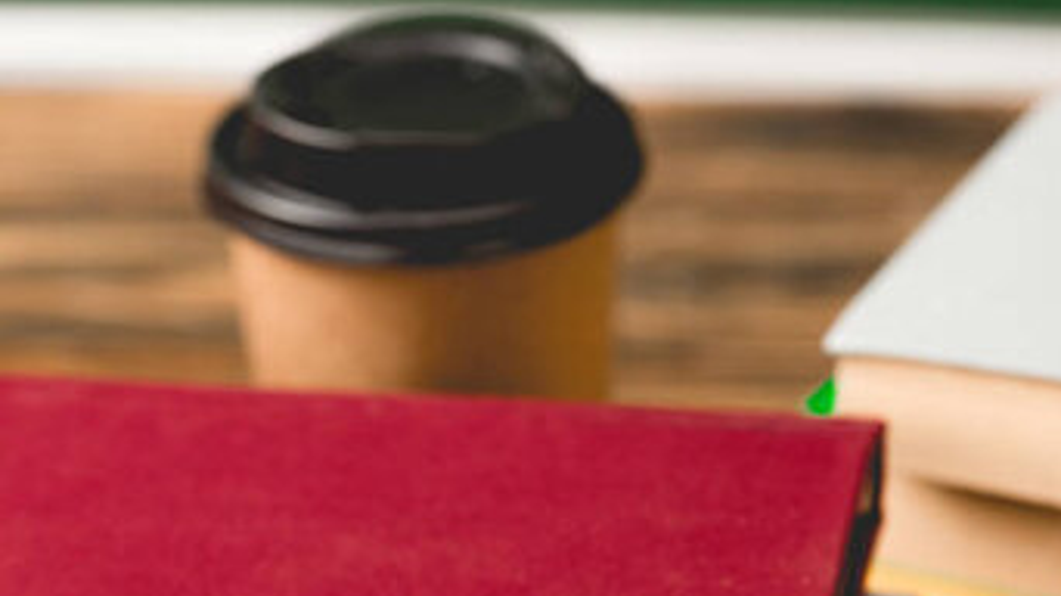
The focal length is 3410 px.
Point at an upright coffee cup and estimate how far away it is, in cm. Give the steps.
Location: (426, 212)
Endpoints: (206, 190), (615, 228)
Size in pixels = √((615 - 206)² + (228 - 190)²) = 411 px
Actual size ≈ 9.7 cm
Depth = focal length · actual size / size in pixels = 3410 · 9.7 / 411 = 80.5 cm
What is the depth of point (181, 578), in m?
0.667
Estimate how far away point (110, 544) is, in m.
0.678
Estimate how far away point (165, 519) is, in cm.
68.7
